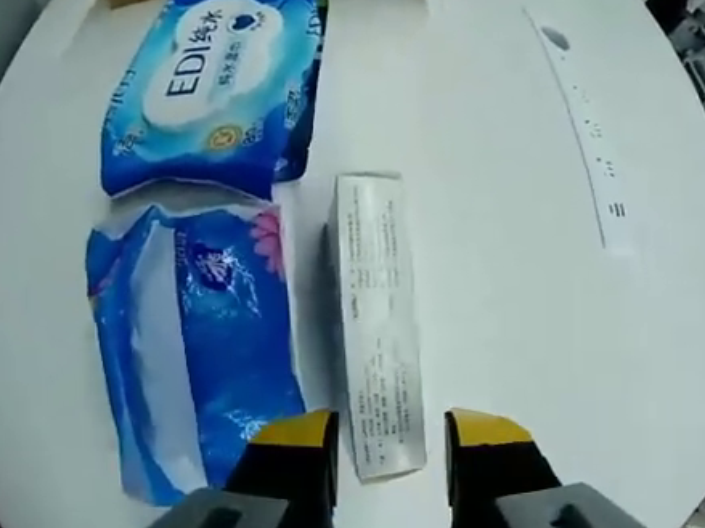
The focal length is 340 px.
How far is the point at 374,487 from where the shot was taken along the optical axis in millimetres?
162

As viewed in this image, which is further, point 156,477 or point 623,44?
point 623,44

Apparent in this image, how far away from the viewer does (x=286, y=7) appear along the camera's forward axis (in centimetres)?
16.5

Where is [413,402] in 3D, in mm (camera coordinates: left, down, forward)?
(-21, 50, 115)

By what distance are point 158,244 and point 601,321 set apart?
288 millimetres

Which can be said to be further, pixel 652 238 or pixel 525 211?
pixel 652 238

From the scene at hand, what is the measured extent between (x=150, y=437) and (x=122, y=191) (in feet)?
0.391

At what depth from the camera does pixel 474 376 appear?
0.184m

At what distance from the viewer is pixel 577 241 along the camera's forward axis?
0.217 meters

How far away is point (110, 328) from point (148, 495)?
68 mm

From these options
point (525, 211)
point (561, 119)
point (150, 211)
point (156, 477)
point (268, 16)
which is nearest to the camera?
point (156, 477)

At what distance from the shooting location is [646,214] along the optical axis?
244 millimetres

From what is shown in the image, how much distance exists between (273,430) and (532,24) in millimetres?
417

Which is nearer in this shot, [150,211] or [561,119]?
[150,211]

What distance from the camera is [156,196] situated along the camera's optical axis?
6.66 inches

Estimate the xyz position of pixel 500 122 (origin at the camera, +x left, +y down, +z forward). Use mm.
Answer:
(-109, -108, 222)

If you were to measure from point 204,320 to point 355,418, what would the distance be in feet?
0.206

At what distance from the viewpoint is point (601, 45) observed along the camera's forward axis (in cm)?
29.3

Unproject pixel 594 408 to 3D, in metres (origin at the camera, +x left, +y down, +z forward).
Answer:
(-0.186, 0.115, 0.196)

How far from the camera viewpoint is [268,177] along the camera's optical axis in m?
0.148

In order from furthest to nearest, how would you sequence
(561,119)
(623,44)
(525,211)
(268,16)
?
1. (623,44)
2. (561,119)
3. (525,211)
4. (268,16)

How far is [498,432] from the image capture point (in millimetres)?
81

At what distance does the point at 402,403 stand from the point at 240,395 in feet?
0.193
